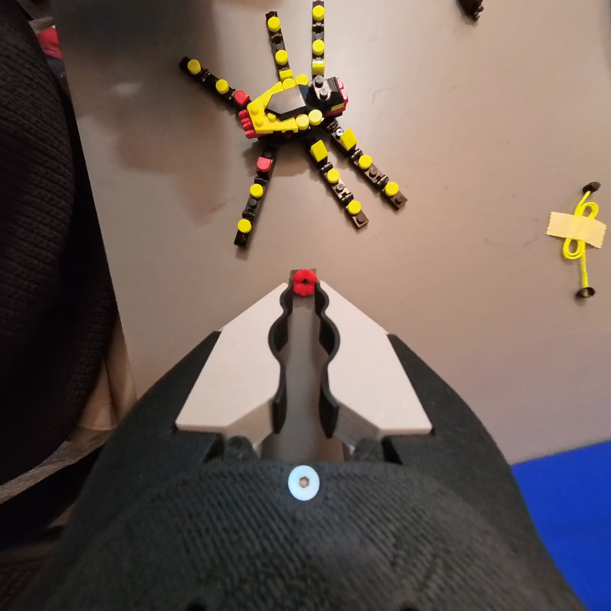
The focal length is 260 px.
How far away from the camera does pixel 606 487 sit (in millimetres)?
121

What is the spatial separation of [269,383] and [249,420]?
0.012 meters

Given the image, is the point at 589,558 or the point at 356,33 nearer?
the point at 589,558

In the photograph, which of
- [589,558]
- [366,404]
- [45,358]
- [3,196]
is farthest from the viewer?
[45,358]

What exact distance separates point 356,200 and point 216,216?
0.305 ft

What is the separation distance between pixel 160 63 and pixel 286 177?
4.69 inches

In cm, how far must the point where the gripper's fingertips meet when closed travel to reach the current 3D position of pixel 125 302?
11.9

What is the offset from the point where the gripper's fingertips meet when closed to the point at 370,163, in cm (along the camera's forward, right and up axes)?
(0.9, 4.1, 7.5)

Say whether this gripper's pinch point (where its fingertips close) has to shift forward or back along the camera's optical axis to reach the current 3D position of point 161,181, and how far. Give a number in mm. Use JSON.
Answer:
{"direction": "forward", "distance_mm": 19}

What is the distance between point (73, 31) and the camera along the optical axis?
0.178m

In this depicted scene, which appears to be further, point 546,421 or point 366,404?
point 546,421

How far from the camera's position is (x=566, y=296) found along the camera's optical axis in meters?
0.161

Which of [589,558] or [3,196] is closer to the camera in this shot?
[589,558]

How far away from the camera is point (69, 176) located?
16.3 centimetres

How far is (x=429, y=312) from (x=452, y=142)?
11.4cm

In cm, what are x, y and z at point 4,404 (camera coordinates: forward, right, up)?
(16.2, -19.0, -6.3)

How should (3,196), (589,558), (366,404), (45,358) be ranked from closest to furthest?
(366,404)
(589,558)
(3,196)
(45,358)

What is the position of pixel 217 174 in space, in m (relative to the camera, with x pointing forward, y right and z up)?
(0.171, -0.059, 0.087)

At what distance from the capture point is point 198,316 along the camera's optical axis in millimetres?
166

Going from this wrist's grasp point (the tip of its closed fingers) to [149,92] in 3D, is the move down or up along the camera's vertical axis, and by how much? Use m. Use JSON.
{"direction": "up", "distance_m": 0.131}

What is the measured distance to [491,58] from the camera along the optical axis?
0.172 metres

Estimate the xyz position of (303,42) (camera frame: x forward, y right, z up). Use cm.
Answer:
(17.5, -0.2, 18.0)

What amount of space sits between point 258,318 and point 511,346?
160 millimetres

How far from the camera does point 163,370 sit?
164 millimetres

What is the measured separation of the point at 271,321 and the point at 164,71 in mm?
202

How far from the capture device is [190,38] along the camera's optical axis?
177mm

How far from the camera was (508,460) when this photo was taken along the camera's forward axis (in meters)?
0.156
